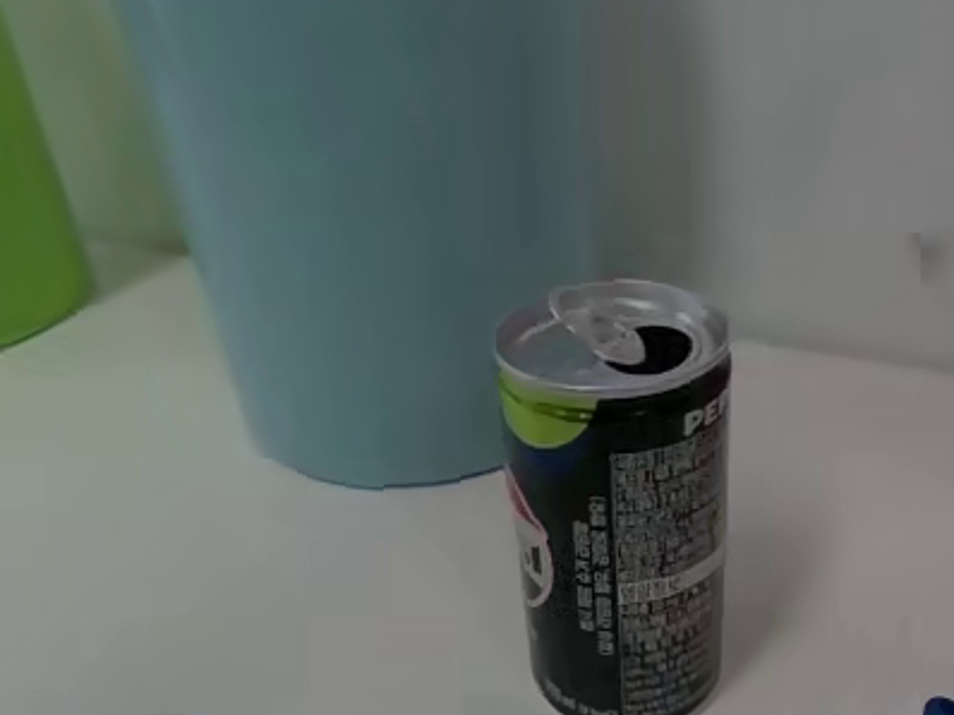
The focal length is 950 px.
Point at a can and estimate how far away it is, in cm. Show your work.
Position in the image: (617, 536)
Opposite edges: (511, 506), (727, 506)
Span in the image = 727 - 511 = 216 px
Real span ≈ 4.9 cm
Distance = focal length · real span / span in the image = 950 · 4.9 / 216 = 21.6 cm
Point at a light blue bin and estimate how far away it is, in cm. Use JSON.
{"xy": [360, 82], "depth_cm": 26.2}
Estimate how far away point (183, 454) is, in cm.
37.2
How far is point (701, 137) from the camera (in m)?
0.379
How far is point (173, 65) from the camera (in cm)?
26.8
